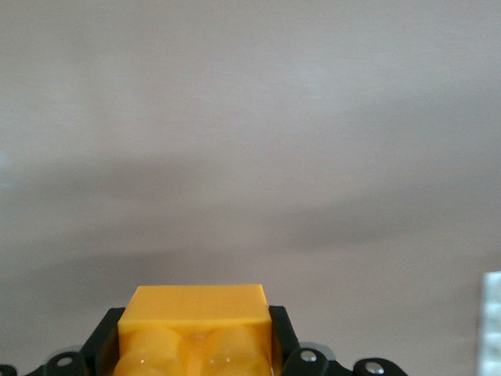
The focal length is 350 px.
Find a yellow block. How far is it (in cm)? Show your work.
Pixel: (192, 338)
Endpoints: (120, 342), (270, 342)
Span in pixels = 270 - 120 = 150 px
Real span ≈ 6.1 cm
Distance = focal length × real span / span in pixels = 350 × 6.1 / 150 = 14.2 cm
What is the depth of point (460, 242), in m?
0.326
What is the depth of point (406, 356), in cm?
34.4
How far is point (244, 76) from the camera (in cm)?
28.4
